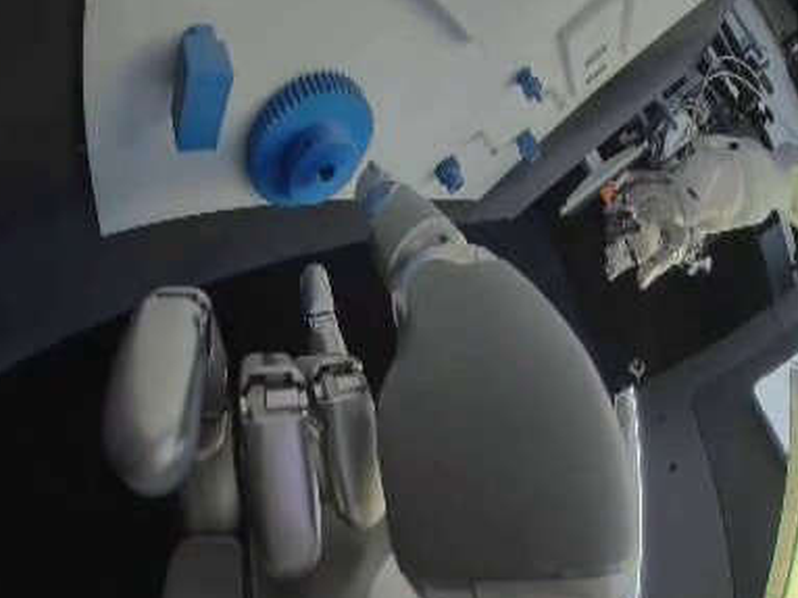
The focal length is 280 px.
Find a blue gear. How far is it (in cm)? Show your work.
Location: (311, 134)
Endpoints: (258, 190), (359, 89)
Apparent size = sqrt((359 - 258)**2 + (190 - 89)**2) = 143 px
Actual size ~ 5.5 cm
Depth = focal length * actual size / apparent size = 280 * 5.5 / 143 = 10.8 cm
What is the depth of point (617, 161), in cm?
110.9
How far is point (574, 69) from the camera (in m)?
0.160
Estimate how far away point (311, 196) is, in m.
0.122
